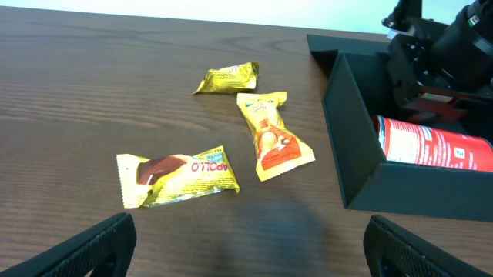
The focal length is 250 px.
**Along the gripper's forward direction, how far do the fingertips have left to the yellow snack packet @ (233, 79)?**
289mm

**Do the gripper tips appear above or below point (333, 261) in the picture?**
above

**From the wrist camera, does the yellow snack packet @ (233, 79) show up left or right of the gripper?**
left

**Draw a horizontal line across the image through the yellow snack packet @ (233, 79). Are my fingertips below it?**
yes

